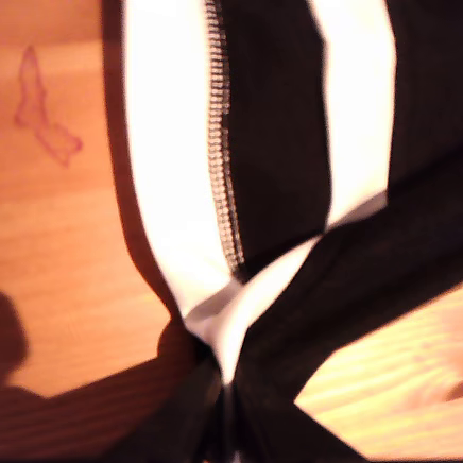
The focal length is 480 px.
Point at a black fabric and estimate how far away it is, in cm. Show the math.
Location: (275, 119)
Edges: (229, 138), (325, 131)
Apparent size = √((325 − 229)² + (138 − 131)²) = 96 px
Real size ≈ 3.3 cm
Depth = focal length × real size ÷ apparent size = 480 × 3.3 ÷ 96 = 16.5 cm
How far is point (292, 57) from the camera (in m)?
0.16
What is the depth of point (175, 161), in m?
0.15
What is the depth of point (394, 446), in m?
0.15
